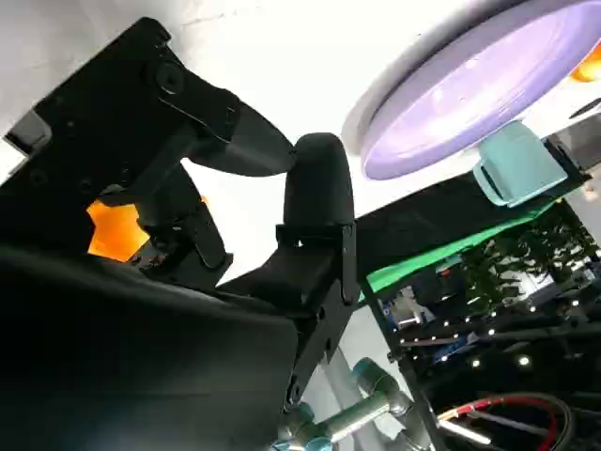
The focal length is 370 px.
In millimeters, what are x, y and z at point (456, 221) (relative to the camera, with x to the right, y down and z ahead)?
(401, -20, 945)

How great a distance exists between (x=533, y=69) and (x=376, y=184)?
200mm

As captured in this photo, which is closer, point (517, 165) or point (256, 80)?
point (256, 80)

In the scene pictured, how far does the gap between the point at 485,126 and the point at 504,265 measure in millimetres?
3970

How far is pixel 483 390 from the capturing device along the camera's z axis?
4649 millimetres

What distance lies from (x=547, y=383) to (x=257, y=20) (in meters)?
5.338

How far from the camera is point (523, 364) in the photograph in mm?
4434

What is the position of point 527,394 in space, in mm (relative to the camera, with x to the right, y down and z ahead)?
(2509, 1836, 4038)

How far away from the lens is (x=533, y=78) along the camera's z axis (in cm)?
31.7

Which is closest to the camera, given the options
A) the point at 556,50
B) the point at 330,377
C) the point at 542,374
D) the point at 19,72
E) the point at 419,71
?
the point at 19,72

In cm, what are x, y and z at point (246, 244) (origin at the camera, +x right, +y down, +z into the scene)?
(-6.5, 1.9, 44.4)

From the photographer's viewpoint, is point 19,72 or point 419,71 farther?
point 419,71

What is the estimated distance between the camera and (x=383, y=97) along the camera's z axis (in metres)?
0.253

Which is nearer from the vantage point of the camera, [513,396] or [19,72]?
[19,72]

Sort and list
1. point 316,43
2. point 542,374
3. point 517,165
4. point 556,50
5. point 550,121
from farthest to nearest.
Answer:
1. point 542,374
2. point 550,121
3. point 517,165
4. point 556,50
5. point 316,43

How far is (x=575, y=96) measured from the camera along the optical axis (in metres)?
0.507

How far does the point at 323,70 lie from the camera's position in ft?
0.652

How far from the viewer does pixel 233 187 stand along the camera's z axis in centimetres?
28.3

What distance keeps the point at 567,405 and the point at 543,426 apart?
0.342 meters

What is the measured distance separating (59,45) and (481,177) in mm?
489

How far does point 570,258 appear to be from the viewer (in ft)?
12.217

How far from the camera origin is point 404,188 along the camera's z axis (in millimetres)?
549

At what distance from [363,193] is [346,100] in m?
0.239
